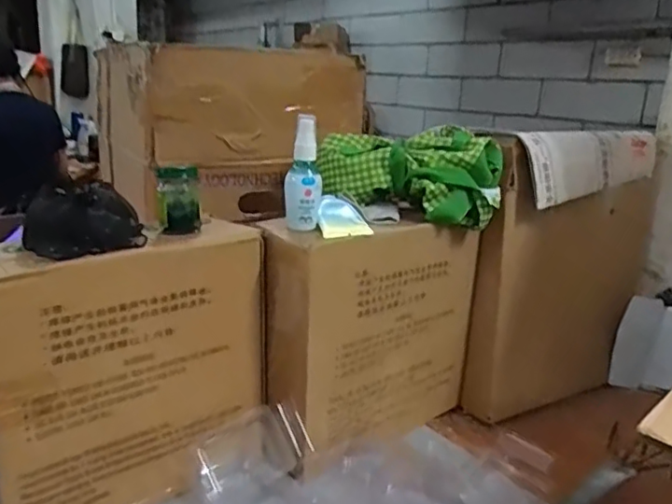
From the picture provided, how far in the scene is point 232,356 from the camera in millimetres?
649

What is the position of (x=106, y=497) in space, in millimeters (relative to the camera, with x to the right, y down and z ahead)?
(-224, 240, 592)

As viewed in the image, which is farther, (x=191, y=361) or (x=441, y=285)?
(x=441, y=285)

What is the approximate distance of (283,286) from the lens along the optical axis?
63.7 centimetres

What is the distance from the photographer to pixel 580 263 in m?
0.837

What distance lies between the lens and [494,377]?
80.4cm

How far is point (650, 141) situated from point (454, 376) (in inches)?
17.53

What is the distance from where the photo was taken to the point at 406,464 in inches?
24.00

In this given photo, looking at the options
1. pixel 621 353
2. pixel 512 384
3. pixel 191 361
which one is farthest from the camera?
pixel 621 353

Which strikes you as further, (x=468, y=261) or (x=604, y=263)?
(x=604, y=263)

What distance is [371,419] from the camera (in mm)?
723

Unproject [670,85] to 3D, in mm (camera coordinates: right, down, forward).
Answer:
(504, -251, 911)

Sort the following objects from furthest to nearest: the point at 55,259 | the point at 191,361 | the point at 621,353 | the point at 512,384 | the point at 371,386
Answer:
1. the point at 621,353
2. the point at 512,384
3. the point at 371,386
4. the point at 191,361
5. the point at 55,259

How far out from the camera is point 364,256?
2.136 ft

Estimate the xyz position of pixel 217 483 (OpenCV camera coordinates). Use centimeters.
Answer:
(-12.9, 25.1, 65.4)

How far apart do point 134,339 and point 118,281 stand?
0.209 feet

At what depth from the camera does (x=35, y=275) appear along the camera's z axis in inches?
19.44

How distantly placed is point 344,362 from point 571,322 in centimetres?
36.8

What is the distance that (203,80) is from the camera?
0.803 metres

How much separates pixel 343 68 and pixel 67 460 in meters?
0.607

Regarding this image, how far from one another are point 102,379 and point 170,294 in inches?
3.85

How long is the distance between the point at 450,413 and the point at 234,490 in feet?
1.081

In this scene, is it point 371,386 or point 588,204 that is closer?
point 371,386
